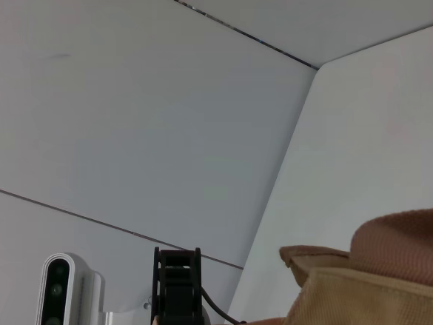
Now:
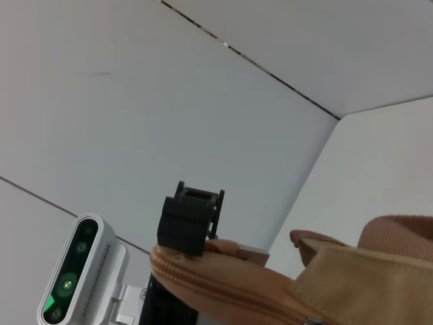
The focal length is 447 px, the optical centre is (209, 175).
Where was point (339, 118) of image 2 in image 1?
[317, 68]
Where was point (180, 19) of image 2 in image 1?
out of view
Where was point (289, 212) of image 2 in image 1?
[278, 173]
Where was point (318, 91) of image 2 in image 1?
[292, 42]
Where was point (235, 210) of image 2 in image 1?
[221, 179]
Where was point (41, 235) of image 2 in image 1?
[24, 234]
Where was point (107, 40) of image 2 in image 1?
[59, 16]
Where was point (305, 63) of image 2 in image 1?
[274, 14]
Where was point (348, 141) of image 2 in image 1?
[329, 91]
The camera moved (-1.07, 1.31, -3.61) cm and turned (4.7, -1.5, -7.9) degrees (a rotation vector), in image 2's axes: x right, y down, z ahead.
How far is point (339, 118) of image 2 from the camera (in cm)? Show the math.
Same point in image 1: (317, 68)
Lens distortion: small
With the camera's turn undone = (317, 68) rotated by (-4.7, 1.5, 7.9) degrees = (339, 122)
Disparity in y = 122 - 118 = 4 px, too small to triangulate
Estimated depth ~ 88.2 cm
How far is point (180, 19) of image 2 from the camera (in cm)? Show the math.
Same point in image 1: out of view, so can't triangulate
Estimated depth ~ 81.0 cm
